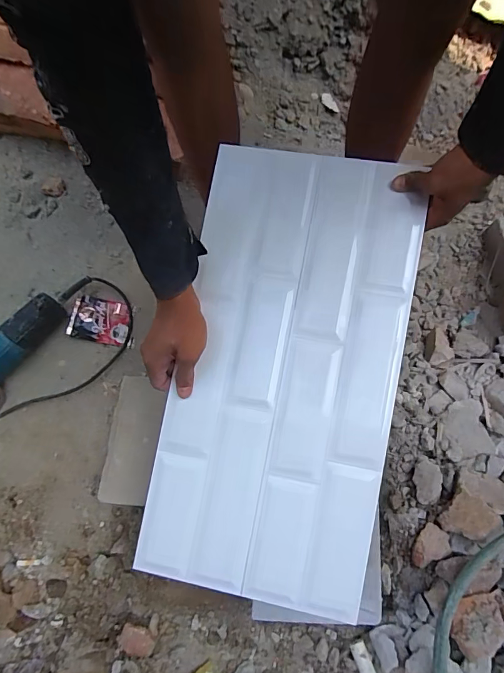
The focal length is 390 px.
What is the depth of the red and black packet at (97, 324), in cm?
77.4
